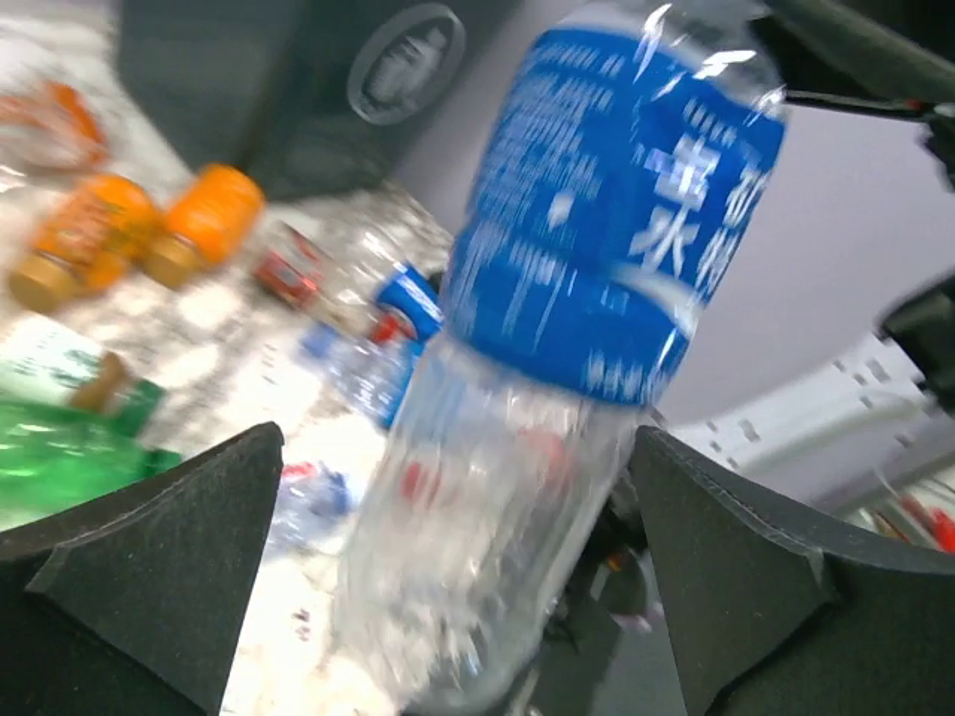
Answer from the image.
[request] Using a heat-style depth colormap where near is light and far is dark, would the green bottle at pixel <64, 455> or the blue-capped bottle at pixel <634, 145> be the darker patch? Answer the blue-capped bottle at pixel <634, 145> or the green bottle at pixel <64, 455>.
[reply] the green bottle
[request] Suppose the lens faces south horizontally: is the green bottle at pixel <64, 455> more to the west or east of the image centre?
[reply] east
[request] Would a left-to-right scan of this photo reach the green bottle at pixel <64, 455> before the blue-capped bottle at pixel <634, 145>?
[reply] yes
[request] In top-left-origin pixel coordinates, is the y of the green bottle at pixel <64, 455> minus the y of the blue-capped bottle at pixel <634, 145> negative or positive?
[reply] positive
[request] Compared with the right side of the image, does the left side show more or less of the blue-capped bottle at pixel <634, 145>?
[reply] less
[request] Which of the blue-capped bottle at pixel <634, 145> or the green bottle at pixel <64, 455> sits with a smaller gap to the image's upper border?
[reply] the blue-capped bottle
